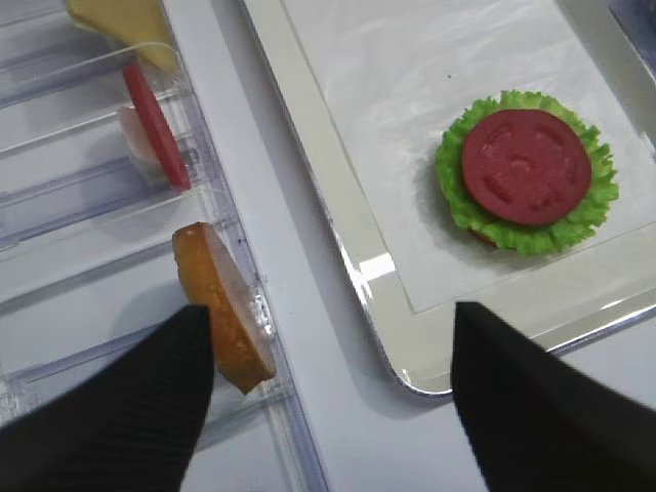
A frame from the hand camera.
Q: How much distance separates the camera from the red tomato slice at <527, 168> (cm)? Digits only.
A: 32.8
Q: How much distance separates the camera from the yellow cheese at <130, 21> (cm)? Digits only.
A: 33.4
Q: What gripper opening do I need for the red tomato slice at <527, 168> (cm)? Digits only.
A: 8.3
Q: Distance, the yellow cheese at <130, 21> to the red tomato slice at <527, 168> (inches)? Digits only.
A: 10.9
